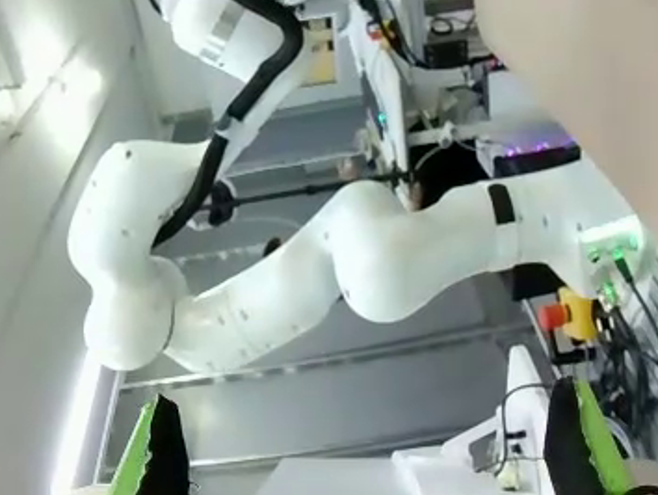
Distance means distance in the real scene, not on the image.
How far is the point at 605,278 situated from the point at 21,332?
8.951 ft

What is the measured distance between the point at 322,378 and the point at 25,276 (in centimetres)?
171.8

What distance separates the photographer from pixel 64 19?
3.894 metres

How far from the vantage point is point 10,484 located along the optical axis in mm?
2554

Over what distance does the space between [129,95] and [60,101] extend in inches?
56.46

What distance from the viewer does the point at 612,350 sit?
2.868 ft

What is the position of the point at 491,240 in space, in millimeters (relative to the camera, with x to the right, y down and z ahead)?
(193, -6, 788)

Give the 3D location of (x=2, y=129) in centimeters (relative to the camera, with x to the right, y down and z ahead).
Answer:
(-154.9, -55.8, 294.4)

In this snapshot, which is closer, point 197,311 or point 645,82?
point 645,82

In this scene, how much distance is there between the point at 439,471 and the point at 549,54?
2.506 feet

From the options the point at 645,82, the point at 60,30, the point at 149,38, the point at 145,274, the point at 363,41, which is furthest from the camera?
the point at 149,38

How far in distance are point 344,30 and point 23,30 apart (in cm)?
177.4

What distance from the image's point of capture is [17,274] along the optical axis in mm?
2940

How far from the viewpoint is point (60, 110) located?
3683 millimetres

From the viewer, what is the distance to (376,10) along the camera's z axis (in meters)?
2.305

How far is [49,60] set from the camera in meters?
3.588

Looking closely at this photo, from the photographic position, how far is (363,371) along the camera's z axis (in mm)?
3754

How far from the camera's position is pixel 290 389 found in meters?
3.792

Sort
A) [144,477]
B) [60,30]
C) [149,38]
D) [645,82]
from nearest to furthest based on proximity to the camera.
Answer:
[144,477] → [645,82] → [60,30] → [149,38]

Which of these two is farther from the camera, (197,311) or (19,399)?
(19,399)

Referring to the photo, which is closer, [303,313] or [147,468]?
[147,468]

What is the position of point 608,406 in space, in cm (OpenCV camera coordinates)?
(39.6, 22.3, 88.5)

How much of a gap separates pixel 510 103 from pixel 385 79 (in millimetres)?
451
